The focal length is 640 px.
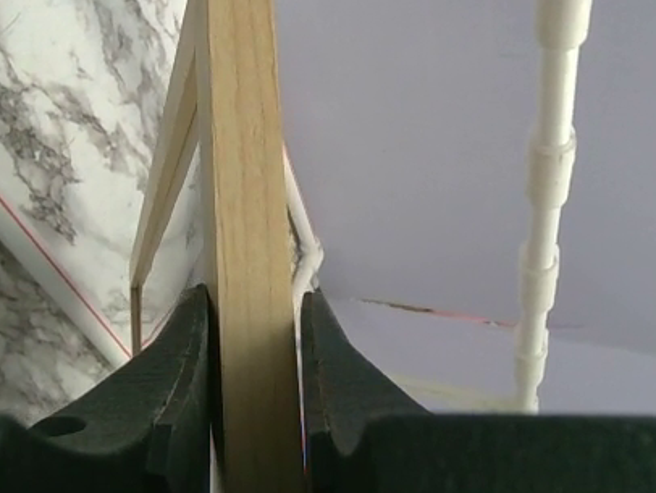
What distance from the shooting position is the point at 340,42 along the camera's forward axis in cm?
73.6

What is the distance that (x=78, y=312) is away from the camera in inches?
22.04

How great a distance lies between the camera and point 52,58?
50.3 cm

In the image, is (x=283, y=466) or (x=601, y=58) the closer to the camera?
(x=283, y=466)

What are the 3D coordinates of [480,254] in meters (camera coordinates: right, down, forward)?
(0.230, 0.012, 0.972)

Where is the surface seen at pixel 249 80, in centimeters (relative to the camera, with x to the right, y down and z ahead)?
(-1.7, -3.5, 13.2)

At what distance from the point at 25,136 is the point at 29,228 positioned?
76 mm

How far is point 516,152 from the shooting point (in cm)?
79.2

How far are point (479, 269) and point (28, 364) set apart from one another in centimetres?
68.5

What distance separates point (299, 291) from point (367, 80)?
0.376m

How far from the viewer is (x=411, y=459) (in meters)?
0.033

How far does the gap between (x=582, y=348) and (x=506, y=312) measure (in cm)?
13.0

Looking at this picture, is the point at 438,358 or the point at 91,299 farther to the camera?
the point at 438,358

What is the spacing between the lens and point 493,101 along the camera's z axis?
2.429ft

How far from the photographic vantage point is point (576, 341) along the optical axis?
1.055 meters

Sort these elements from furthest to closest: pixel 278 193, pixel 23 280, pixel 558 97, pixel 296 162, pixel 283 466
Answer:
pixel 296 162 → pixel 23 280 → pixel 558 97 → pixel 278 193 → pixel 283 466

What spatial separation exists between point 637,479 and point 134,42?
2.072ft

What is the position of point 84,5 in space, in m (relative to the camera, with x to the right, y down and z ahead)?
(-0.210, -0.207, 0.526)

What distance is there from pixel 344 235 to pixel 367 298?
7.06 inches

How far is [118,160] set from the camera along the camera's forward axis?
59.8cm

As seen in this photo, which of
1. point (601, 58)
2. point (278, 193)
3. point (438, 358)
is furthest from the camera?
point (438, 358)

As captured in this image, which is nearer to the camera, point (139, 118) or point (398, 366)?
point (139, 118)

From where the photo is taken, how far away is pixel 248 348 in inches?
4.54
